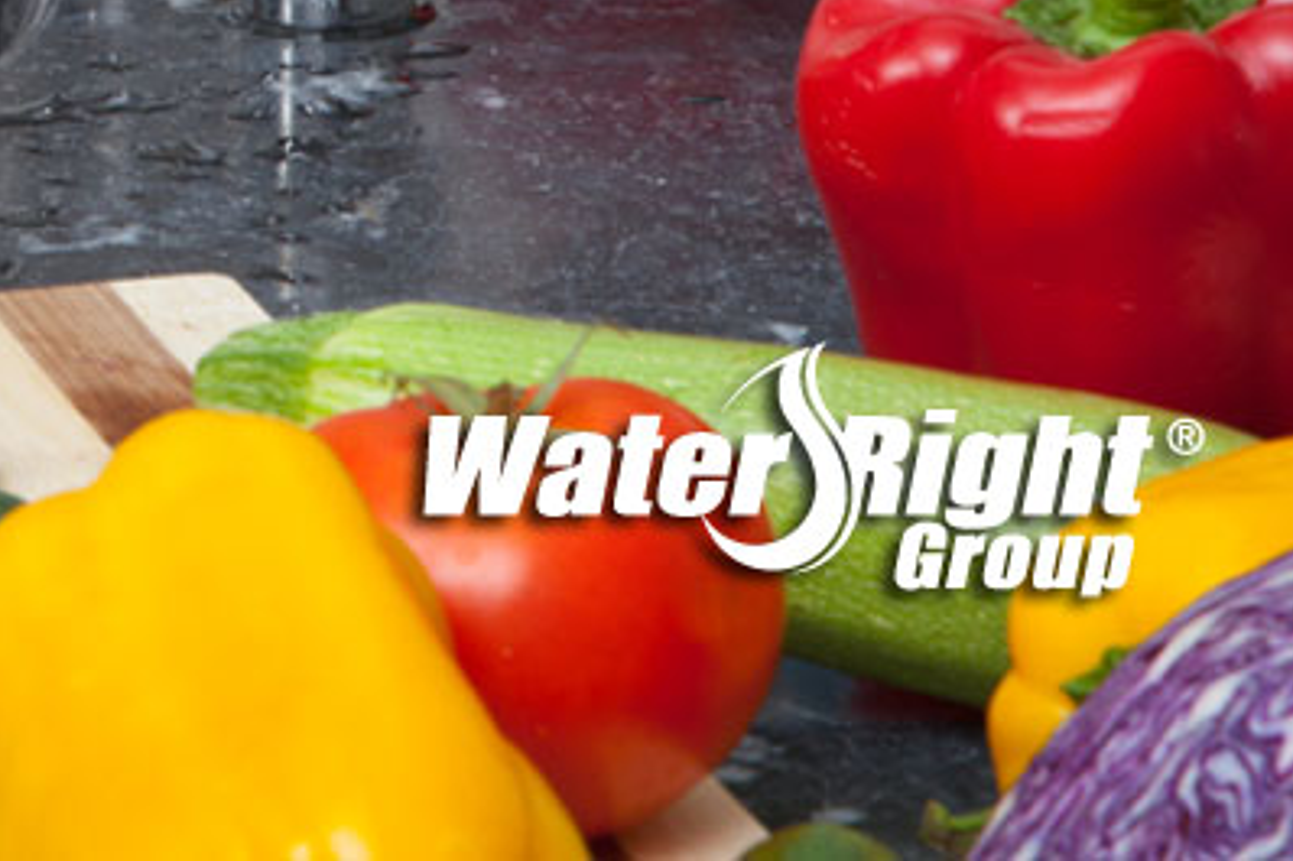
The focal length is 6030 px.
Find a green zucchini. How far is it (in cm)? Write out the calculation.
Pixel: (703, 385)
Edges: (216, 346), (1239, 443)
Size in pixels = sqrt((1239 - 216)**2 + (443 - 346)**2) = 1028 px
Real size ~ 15.8 cm
Distance from the camera = focal length * real size / size in pixels = 6030 * 15.8 / 1028 = 92.7 cm
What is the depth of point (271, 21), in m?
1.163
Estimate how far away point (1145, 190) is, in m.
0.958
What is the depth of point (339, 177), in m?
1.093
